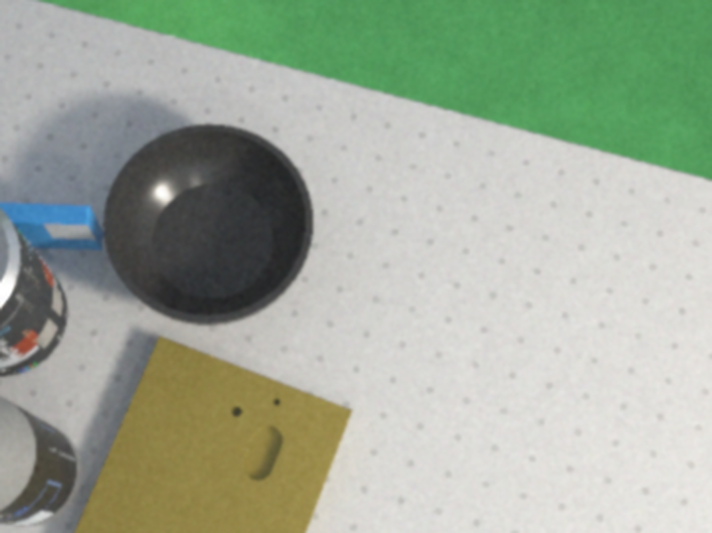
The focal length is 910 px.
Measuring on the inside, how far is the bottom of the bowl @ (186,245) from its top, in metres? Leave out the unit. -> 0.03
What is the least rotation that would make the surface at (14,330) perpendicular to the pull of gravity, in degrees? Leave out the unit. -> 90
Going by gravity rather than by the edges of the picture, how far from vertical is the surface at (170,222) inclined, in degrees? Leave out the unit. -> 90
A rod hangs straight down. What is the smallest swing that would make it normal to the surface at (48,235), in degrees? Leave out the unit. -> 90
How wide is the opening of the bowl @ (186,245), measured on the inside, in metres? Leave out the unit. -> 0.11
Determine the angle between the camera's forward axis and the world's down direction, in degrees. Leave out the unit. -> 19
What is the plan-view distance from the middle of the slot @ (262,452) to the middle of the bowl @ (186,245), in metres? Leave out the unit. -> 0.13
